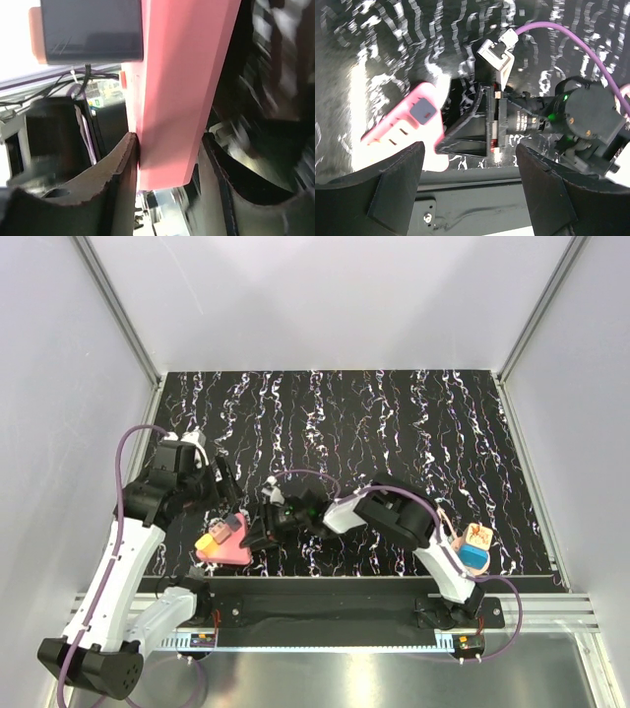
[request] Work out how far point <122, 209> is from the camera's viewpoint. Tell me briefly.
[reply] 94 mm.
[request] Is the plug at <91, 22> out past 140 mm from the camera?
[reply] No
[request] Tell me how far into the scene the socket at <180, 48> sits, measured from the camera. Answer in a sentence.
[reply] It's 97 mm away.
